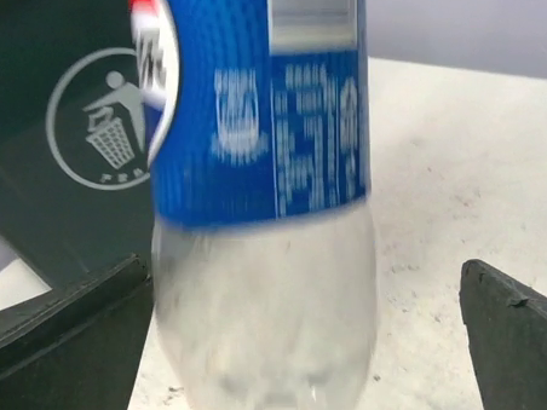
the point at <94, 27> depth estimate: 0.438 metres
the point at <478, 150> vs the point at <197, 96> nearer camera: the point at <197, 96>
Euclidean distance the point at <21, 162> to the point at <94, 27>: 0.125 metres
depth at the point at <295, 250>: 0.131 metres
camera-to-point at <21, 162> distance: 0.440 metres
distance camera to the point at <63, 32>: 0.422 metres
